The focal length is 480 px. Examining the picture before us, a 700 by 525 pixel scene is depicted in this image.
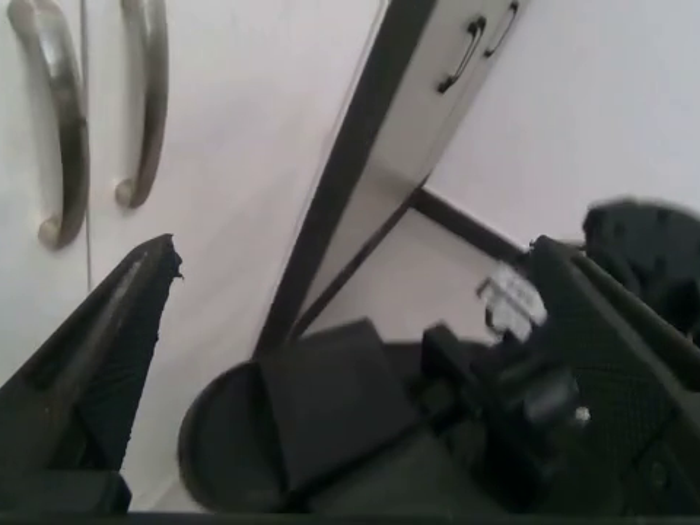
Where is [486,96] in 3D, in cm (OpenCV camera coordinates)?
(27.3, -33.7, 98.6)

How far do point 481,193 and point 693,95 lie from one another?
1.329 feet

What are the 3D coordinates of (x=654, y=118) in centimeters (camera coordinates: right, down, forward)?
(55.0, -26.1, 89.8)

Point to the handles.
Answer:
[63, 118]

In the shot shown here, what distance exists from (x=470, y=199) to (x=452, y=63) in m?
0.499

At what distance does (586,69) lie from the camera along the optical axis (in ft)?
2.936

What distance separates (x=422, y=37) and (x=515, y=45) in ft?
1.725

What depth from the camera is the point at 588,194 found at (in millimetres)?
1016

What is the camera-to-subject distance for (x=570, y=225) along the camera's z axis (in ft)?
3.484

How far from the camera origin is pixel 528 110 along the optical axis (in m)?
0.970

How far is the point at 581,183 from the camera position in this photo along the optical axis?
1.006 m

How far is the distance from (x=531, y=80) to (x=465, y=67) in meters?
0.291

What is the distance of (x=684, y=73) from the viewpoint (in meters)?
0.848

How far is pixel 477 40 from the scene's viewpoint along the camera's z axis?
684 millimetres

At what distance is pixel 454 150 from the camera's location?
1073mm
